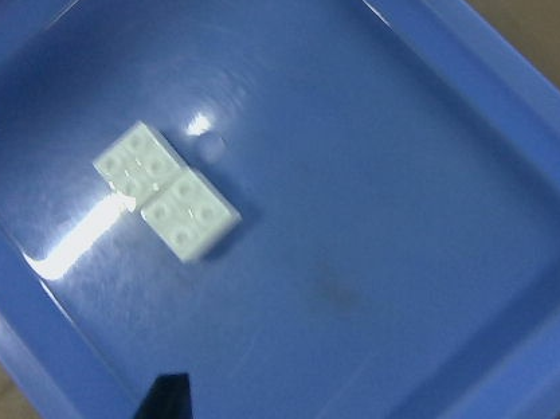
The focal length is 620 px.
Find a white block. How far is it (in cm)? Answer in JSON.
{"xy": [190, 215], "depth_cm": 29.1}
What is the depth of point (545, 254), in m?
0.289
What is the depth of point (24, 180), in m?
0.323
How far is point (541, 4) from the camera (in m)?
0.306
